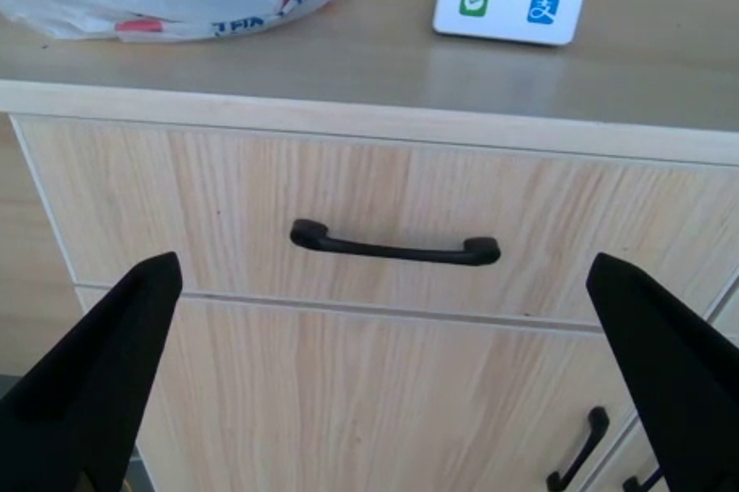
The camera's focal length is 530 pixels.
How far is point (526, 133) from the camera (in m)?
0.268
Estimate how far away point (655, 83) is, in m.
0.317
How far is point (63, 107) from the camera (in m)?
0.271
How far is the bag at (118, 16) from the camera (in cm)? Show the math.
Real span ≈ 17.6 cm
Edges: (7, 16), (302, 16)
Span in pixels = 302 − 7 = 295 px
Distance from the camera = focal length × real span ÷ span in pixels = 530 × 17.6 ÷ 295 = 31.6 cm
